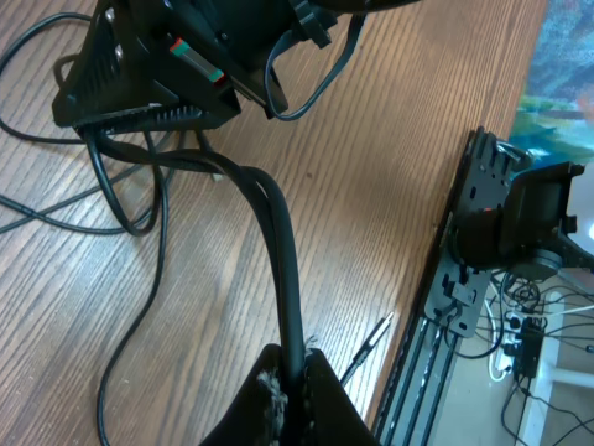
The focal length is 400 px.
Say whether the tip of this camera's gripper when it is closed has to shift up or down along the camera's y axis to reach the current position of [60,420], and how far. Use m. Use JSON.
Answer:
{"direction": "down", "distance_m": 0.122}

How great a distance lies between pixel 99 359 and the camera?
33.2 centimetres

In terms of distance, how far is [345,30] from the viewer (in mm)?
471

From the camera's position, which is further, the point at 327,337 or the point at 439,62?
the point at 439,62

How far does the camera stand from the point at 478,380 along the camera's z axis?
1.43 m

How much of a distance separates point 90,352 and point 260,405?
32.2 cm

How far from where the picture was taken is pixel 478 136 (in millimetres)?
490

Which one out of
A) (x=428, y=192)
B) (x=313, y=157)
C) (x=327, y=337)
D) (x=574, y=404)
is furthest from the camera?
(x=574, y=404)

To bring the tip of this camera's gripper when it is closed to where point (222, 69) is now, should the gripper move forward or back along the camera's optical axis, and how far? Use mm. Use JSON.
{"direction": "forward", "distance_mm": 78}

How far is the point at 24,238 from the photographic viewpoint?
328mm

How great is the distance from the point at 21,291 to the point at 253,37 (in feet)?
0.94

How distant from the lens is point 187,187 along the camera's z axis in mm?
379

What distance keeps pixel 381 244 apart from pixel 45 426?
34.5 centimetres

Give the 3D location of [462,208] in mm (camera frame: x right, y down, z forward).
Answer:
(186, -16, 451)

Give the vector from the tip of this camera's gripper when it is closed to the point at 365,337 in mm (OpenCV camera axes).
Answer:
(72, 85, 322)

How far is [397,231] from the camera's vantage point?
0.45 metres

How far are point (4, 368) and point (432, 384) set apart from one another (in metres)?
0.38

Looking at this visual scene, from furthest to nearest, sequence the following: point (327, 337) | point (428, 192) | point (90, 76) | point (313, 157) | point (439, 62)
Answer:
point (439, 62), point (428, 192), point (313, 157), point (327, 337), point (90, 76)

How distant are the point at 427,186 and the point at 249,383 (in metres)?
0.44

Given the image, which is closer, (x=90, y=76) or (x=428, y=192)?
(x=90, y=76)

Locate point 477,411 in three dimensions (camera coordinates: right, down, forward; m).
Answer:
(0.634, 0.665, 1.401)

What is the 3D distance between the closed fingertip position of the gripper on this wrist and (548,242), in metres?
0.29

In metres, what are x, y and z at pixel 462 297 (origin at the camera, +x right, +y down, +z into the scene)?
(0.175, 0.080, 0.425)

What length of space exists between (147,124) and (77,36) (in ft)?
0.78

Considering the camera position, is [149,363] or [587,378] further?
[587,378]

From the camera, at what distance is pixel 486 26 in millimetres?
555

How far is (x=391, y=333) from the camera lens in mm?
427
